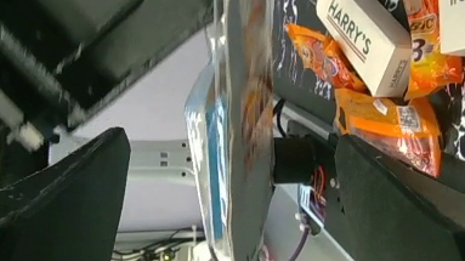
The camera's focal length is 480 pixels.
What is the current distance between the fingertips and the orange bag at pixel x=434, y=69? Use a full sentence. Distance from the claw tips to the orange bag at pixel x=434, y=69 is estimated at 0.291 m.
